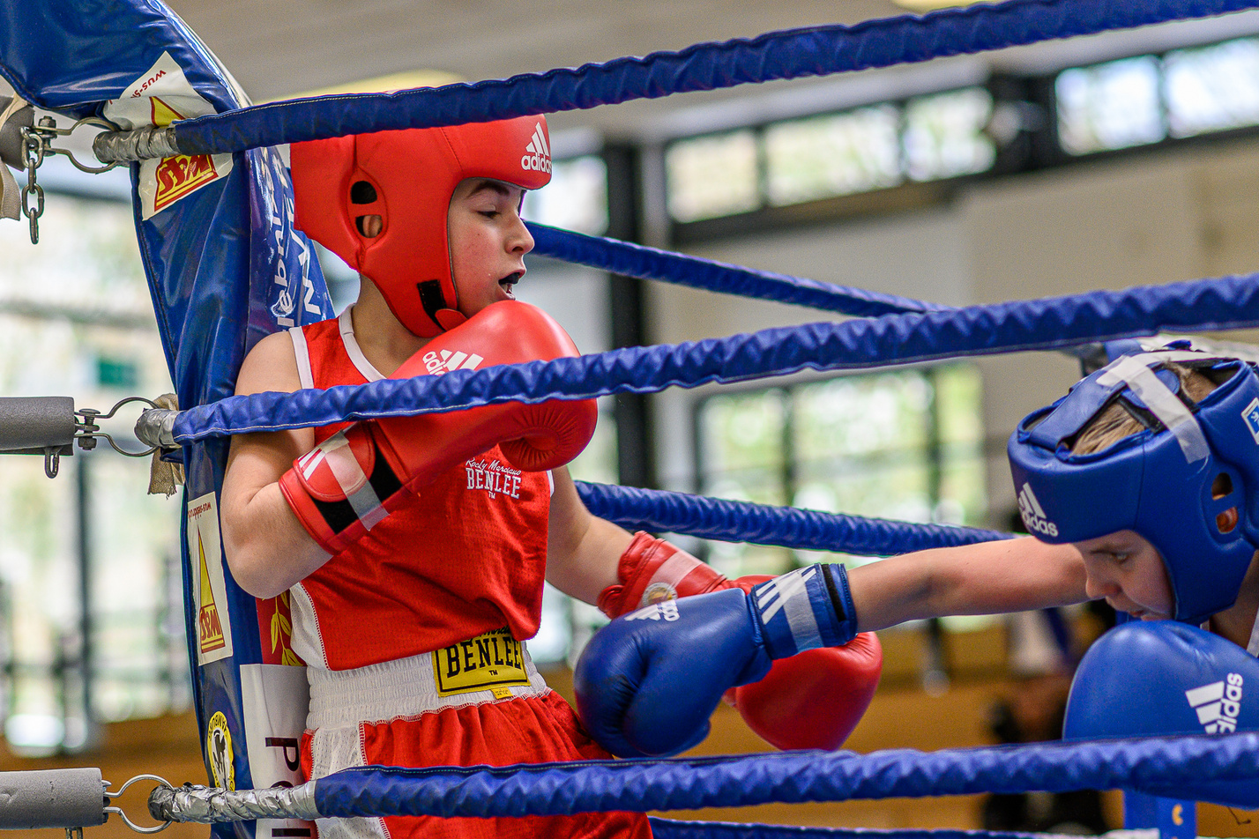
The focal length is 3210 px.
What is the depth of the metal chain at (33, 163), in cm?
295.4
